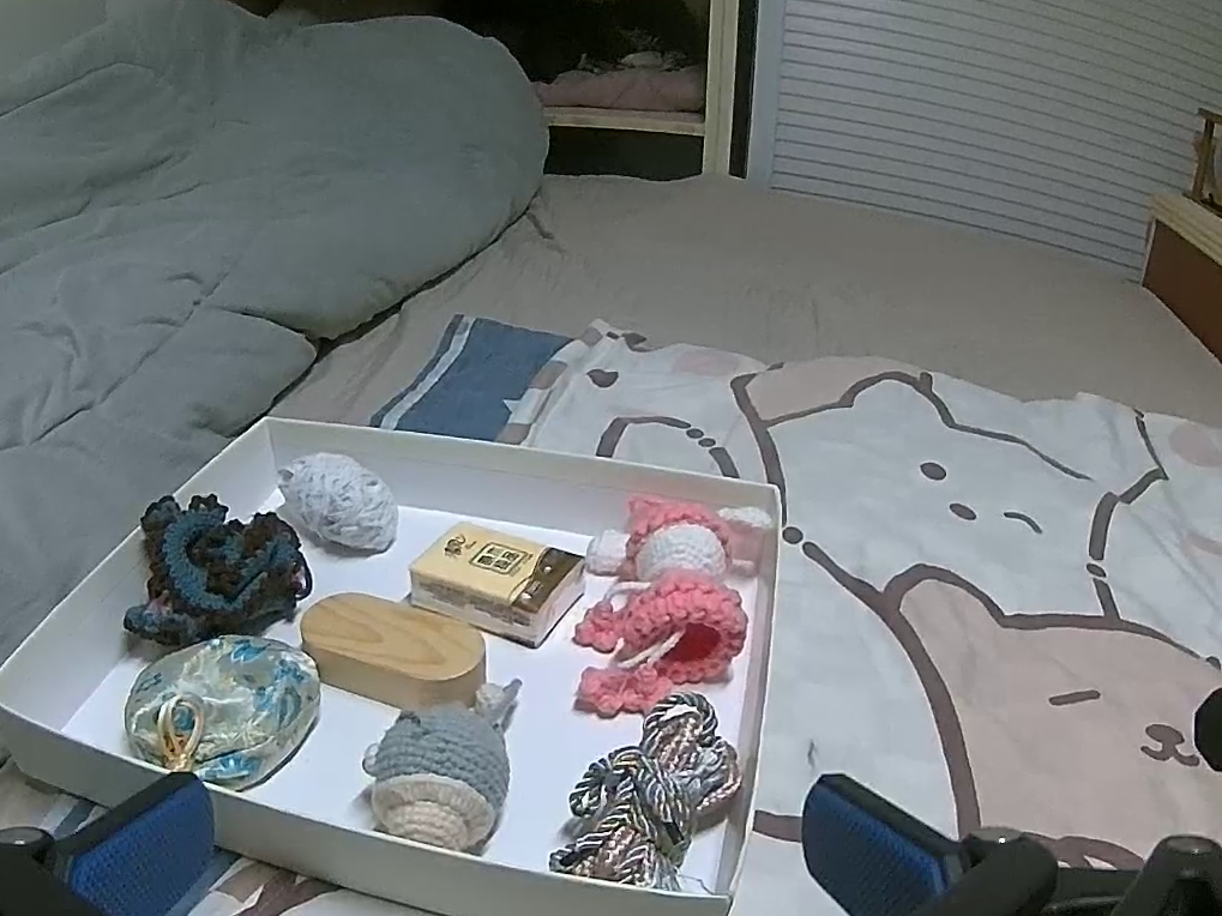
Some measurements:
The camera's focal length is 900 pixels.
Along the camera's viewing axis, the grey crochet mushroom is 309 millimetres out.
Along the camera's viewing axis, the yellow card box is 422 millimetres out.
Along the camera's viewing axis, the wooden oval case is 386 millimetres out.
Along the camera's viewing axis, the dark scrunchie is 406 millimetres out.
Along the camera's viewing axis, the white knitted ball is 465 millimetres out.
Along the camera's viewing axis, the silk pouch is 356 millimetres out.
Width-wise, the wooden oval case comes in at 48 millimetres.
